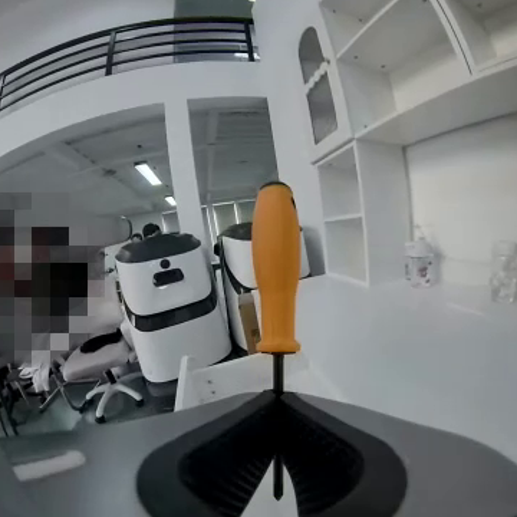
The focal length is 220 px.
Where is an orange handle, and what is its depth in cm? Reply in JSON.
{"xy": [276, 231], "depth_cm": 11.0}
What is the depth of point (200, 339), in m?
1.214
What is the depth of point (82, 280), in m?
0.165
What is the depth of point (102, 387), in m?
1.229
